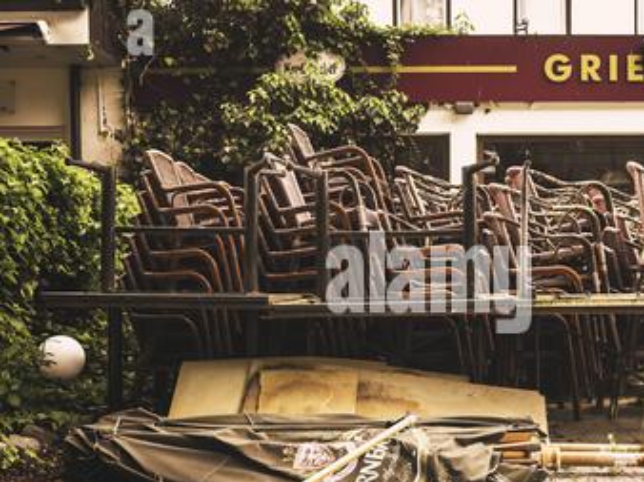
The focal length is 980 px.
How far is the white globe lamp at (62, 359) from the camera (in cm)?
597.3
